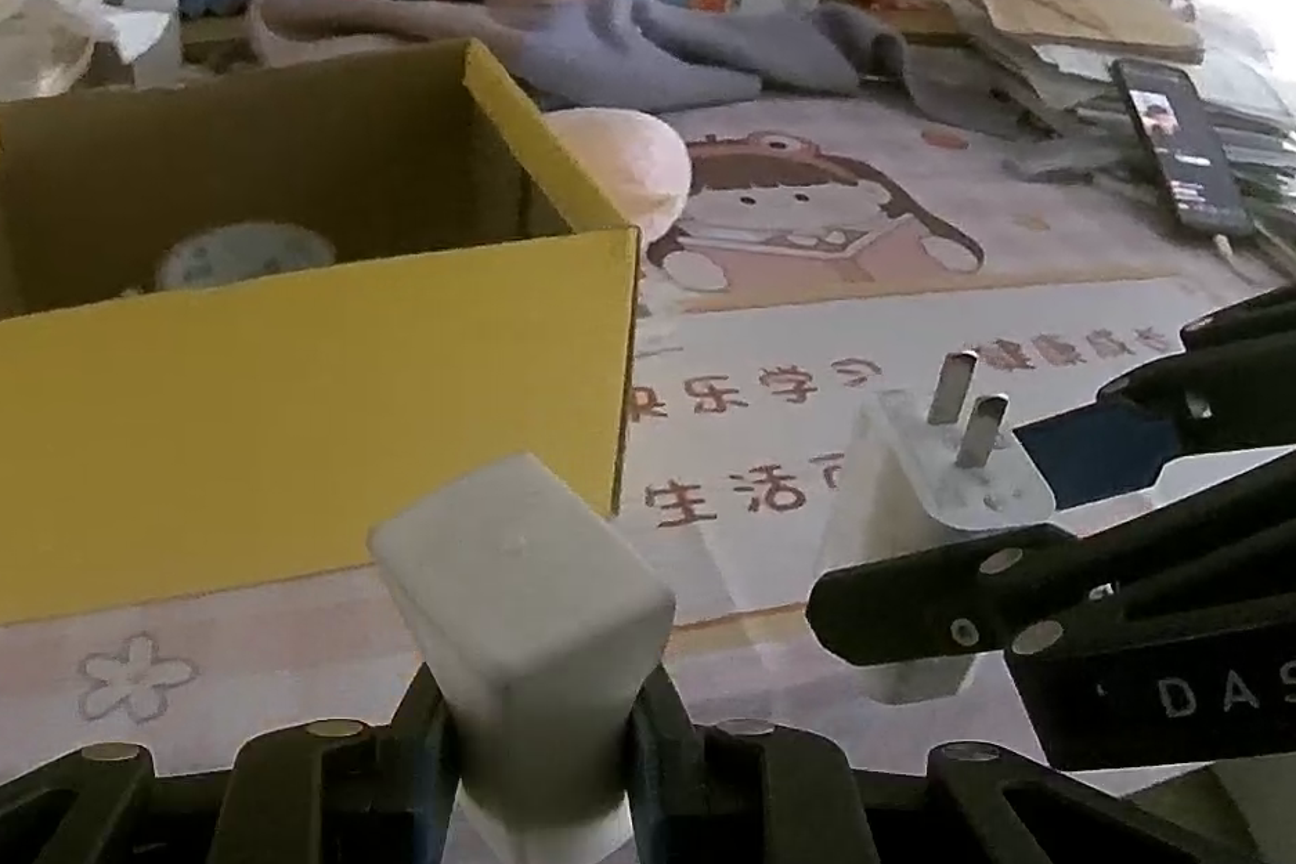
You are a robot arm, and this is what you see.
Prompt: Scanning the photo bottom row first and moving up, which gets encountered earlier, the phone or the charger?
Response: the charger

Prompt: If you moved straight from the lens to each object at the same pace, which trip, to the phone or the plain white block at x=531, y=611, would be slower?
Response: the phone

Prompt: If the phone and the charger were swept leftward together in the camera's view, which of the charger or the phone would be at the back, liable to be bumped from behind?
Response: the phone

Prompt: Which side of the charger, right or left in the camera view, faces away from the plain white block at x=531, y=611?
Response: right

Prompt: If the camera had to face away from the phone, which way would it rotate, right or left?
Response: left

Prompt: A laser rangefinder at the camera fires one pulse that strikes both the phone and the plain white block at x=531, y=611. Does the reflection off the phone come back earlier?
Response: no

